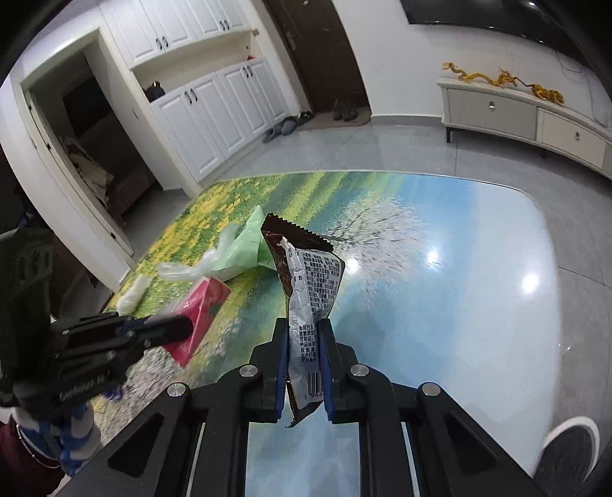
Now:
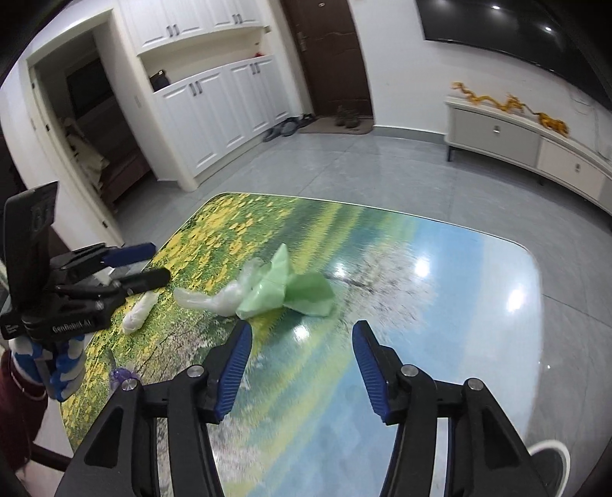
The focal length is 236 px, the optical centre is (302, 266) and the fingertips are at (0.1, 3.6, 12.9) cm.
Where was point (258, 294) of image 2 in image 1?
[231, 254]
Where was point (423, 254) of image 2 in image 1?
[409, 204]
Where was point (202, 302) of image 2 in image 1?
[182, 273]
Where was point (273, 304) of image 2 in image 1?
[246, 263]
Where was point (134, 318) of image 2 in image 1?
[126, 301]
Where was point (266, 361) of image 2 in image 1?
[242, 324]
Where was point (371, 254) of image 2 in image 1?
[353, 210]
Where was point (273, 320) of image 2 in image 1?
[252, 283]
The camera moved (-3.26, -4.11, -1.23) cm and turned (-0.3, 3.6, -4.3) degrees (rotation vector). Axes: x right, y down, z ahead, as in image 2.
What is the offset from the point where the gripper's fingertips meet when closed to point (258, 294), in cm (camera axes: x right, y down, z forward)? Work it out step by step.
In image 1: (231, 254)
Lens distortion: small
With the camera's turn undone = (231, 254) rotated by (0.3, -3.6, 4.3) degrees = (216, 247)
Shift in y = 247 - 294 = -47 px
Pixels from centre = 247 - 266 = -19 px
Depth = (focal length × move down - pixels from centre × move ahead) / shift = (236 × (-4.11) - (-19) × (-1.23)) / (-47) = (-969.96 - 23.37) / (-47) = -993.33 / (-47) = 21.1 cm
Right of the camera = (x - centre x) × depth / focal length = (258 - 302) × 21.1 / 236 = -3.9 cm
Down from the camera = (y - centre y) × depth / focal length = (294 - 266) × 21.1 / 236 = 2.5 cm
Offset = (right, down, depth) - fingertips = (-3.9, 2.5, 21.1) - (0.1, 3.6, 12.9) = (-4.0, -1.1, 8.2) cm
Between the fingers? no
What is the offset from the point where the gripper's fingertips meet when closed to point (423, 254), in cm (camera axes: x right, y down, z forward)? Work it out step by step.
In image 1: (409, 204)
Lens distortion: too large to triangulate
Depth ≈ 22.5 cm
Right of the camera ≈ 12.7 cm
Down from the camera ≈ -1.3 cm
Offset = (right, down, depth) - fingertips = (12.7, -1.3, 22.5) - (0.1, 3.6, 12.9) = (12.6, -4.9, 9.6) cm
Between the fingers? no
